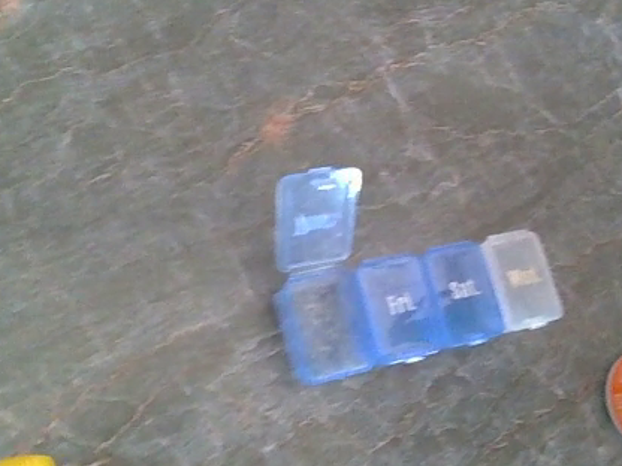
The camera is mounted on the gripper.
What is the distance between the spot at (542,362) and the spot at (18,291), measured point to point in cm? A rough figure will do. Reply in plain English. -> I get 21 cm.
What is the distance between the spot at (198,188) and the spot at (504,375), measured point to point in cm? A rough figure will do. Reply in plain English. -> I get 15 cm.
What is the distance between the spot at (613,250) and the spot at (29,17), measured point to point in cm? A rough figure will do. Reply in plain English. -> I get 28 cm.
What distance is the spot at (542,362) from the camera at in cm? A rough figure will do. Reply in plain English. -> The camera is 25 cm from the spot at (542,362).
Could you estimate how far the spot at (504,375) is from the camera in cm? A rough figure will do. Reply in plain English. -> The spot at (504,375) sits about 25 cm away.
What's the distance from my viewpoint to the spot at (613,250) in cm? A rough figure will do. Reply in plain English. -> Close to 28 cm.
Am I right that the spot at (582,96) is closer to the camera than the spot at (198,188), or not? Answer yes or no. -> no
